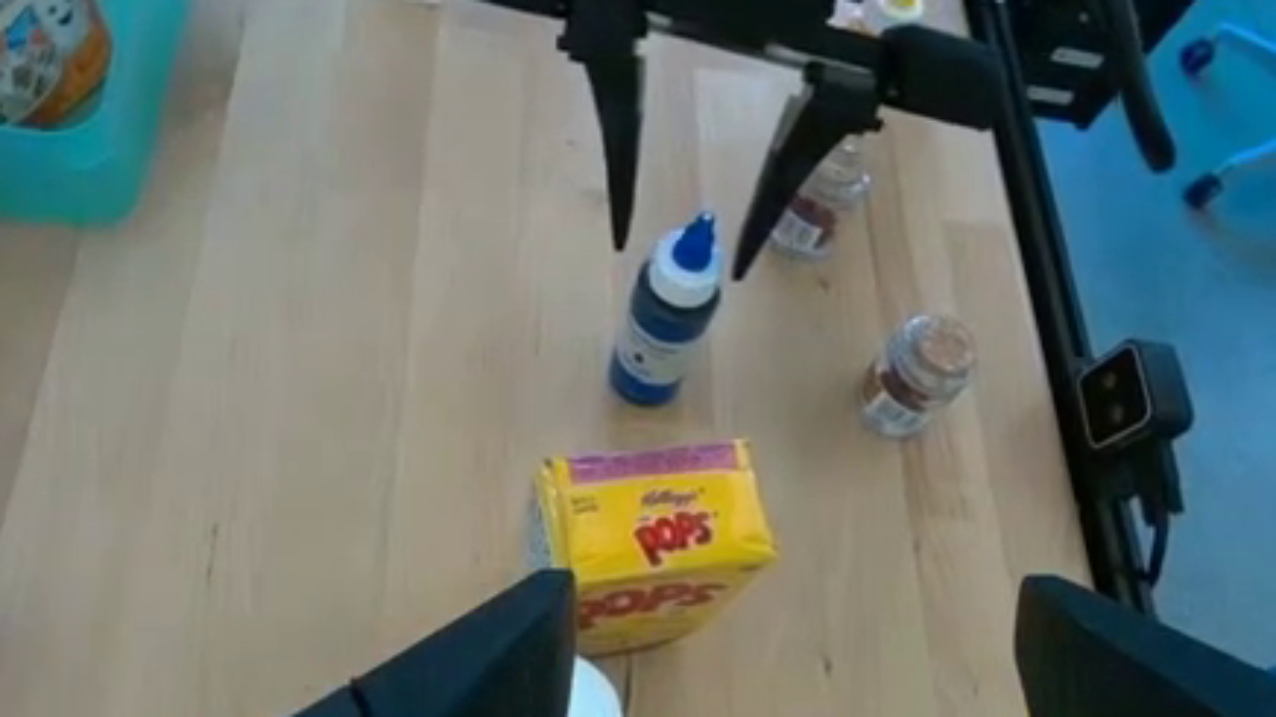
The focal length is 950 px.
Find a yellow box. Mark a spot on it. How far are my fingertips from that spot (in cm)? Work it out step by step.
Where the fingertips would meet: pixel (793, 614), depth ≈ 11.0 cm
Yellow box: pixel (648, 516), depth ≈ 28.4 cm
Forward = object depth − fingertip depth = 28.4 − 11.0 = 17.4 cm
Right of the fingertips ≈ -2.7 cm
Down from the fingertips ≈ 0.1 cm
Total distance = √(forward² + right² + down²) = √(17.4² + (-2.7)² + 0.1²) = 17.6 cm
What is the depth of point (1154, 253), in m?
1.761
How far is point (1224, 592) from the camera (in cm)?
146.8
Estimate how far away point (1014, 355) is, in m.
0.512
